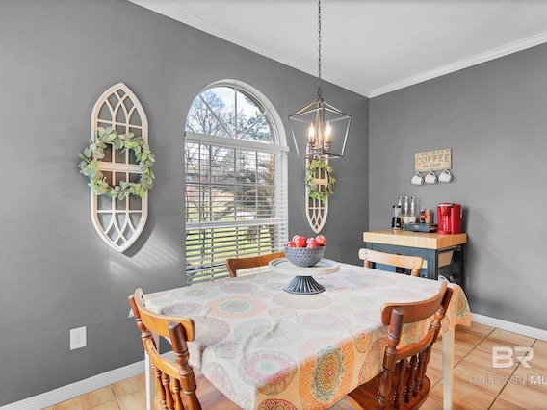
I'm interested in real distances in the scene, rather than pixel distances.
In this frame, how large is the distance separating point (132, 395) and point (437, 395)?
1.93m

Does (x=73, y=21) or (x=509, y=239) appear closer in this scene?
(x=73, y=21)

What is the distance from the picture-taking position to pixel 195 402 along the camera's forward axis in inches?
36.0

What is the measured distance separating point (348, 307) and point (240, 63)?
7.67 feet

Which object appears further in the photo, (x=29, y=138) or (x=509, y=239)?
(x=509, y=239)

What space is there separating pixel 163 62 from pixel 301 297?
1978 mm

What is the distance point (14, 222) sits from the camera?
1808 mm

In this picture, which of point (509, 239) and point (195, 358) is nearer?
point (195, 358)

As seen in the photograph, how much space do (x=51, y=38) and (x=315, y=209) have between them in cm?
256

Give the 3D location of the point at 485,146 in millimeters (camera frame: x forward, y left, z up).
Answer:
(3066, -2094, 574)

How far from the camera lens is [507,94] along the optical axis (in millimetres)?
2940

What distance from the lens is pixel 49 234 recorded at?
1905 millimetres

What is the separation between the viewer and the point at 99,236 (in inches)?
81.0

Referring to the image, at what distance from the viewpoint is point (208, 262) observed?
8.78 ft

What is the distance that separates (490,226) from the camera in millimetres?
3034

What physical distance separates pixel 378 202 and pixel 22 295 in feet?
11.6

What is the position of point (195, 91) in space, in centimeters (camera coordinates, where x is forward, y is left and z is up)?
(254, 62, 90)

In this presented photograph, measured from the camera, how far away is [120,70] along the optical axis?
7.13 feet

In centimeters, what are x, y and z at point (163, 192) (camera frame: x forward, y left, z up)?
(235, 81, 9)

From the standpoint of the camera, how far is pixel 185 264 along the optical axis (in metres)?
2.50

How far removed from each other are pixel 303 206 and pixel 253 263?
1.35m

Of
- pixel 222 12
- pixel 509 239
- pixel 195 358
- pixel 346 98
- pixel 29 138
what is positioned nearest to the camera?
pixel 195 358

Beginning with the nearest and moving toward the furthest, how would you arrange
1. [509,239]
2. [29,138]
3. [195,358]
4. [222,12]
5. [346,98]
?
[195,358] < [29,138] < [222,12] < [509,239] < [346,98]
